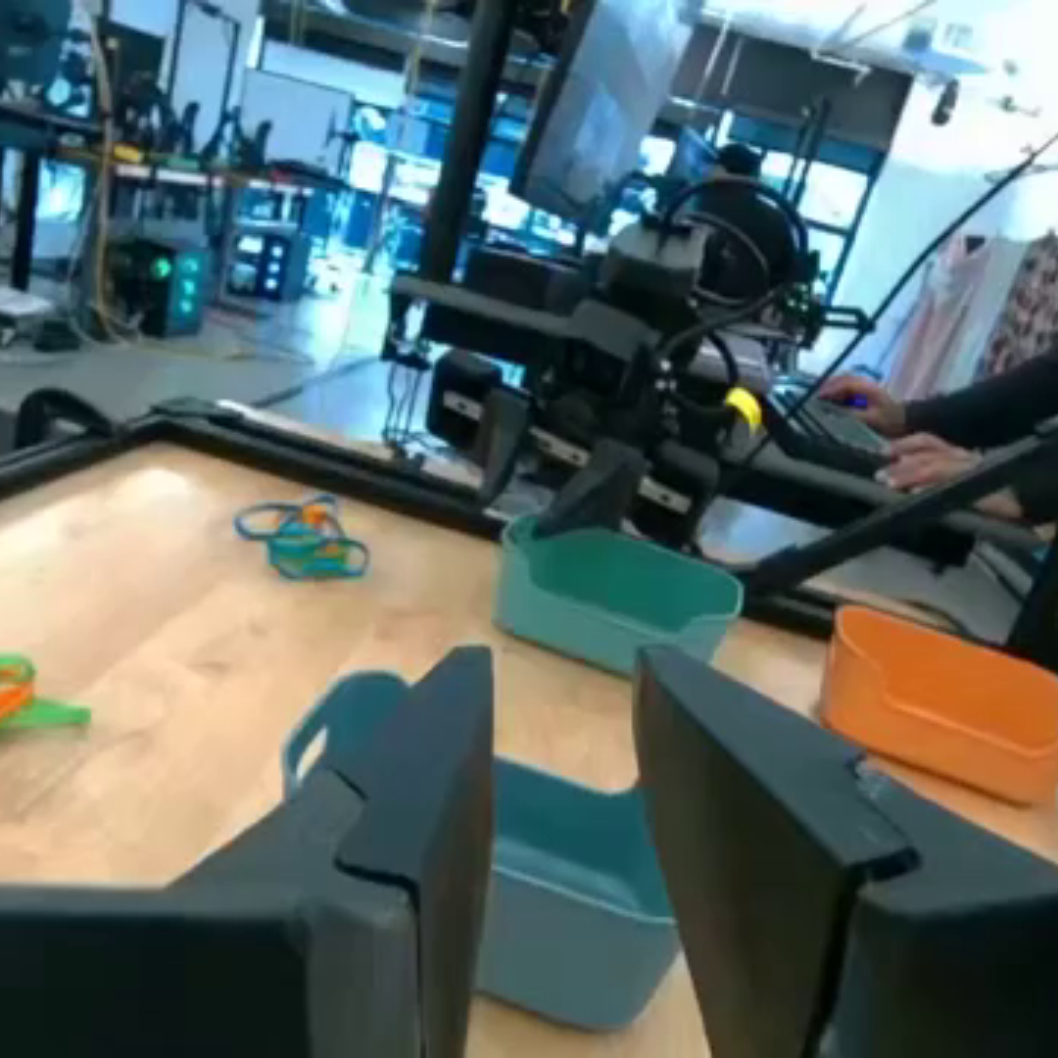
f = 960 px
If I'm looking through this camera, how far away is the teal basket at (606, 586)?
1) 26.6 in 2) 12.5 in
Answer: 1) 26.6 in
Judging by the image, how wide do you think the teal basket at (606, 586) is?
1) 3.0 in 2) 5.6 in
Answer: 2) 5.6 in
